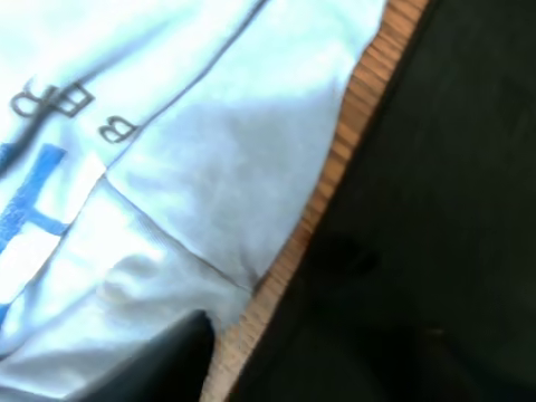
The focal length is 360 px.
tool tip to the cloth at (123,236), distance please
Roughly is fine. 9 centimetres
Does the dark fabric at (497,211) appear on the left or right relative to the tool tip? Right
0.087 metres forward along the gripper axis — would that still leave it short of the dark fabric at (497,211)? No
